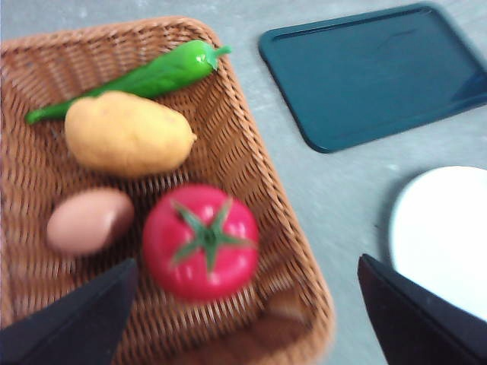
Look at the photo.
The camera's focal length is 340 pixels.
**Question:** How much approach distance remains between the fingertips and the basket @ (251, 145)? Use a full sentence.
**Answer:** Along the tool axis, the basket @ (251, 145) sits beyond the tool tip by 15.9 cm.

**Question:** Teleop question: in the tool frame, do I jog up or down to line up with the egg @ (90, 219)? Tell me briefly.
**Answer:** Move the gripper down.

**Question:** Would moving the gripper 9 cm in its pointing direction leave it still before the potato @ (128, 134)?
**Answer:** yep

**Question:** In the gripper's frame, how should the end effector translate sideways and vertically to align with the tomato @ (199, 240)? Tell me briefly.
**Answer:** Move the gripper 3.2 cm left and 3.9 cm down.

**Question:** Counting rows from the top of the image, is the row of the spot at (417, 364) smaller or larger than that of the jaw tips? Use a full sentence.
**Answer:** The row number is larger for the spot at (417, 364).

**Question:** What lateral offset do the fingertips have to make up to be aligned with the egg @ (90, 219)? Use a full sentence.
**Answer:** Measured left/right from the fingertips, the egg @ (90, 219) sits 11.3 cm left.

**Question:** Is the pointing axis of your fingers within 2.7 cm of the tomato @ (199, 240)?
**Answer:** nope

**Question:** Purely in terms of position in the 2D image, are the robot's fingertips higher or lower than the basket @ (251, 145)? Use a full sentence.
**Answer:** The robot's fingertips are lower in the 2D image.

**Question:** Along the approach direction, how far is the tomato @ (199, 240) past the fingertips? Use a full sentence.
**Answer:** The approach-axis offset between the TCP and the tomato @ (199, 240) is 8.6 cm.

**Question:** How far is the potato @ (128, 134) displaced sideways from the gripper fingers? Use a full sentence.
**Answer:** The off-center distance of the potato @ (128, 134) from the gripper centerline is 8.9 cm left.

